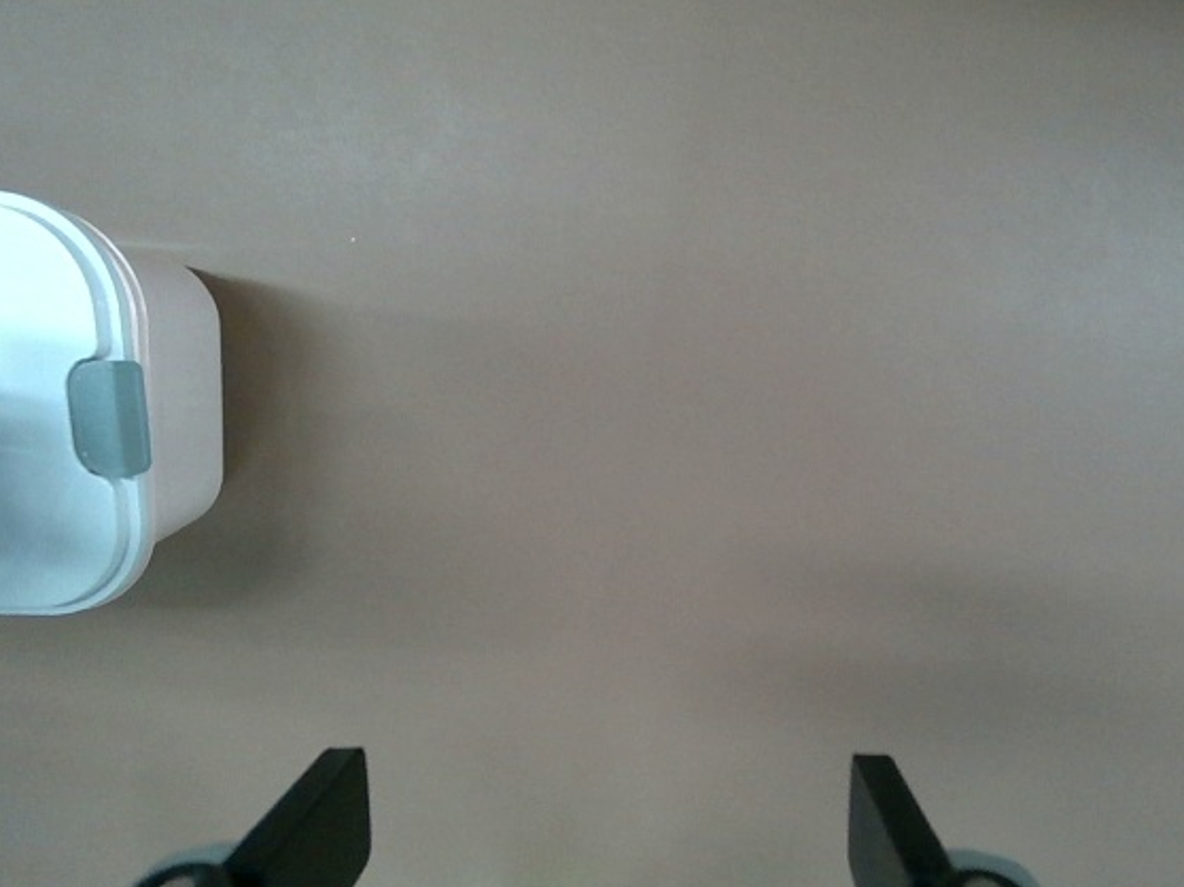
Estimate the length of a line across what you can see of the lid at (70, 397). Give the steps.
Real size ≈ 22.2 cm
Endpoints: (70, 217), (70, 610)
Apparent size = 610 - 217 = 393 px
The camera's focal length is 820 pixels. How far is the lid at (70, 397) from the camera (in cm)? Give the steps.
Depth = focal length · real size / apparent size = 820 · 22.2 / 393 = 46.3 cm
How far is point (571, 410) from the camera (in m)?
0.605
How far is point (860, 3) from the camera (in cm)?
54.8
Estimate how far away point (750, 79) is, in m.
0.558
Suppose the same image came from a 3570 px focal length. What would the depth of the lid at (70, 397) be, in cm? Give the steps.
Depth = focal length · real size / apparent size = 3570 · 22.2 / 393 = 201.7 cm
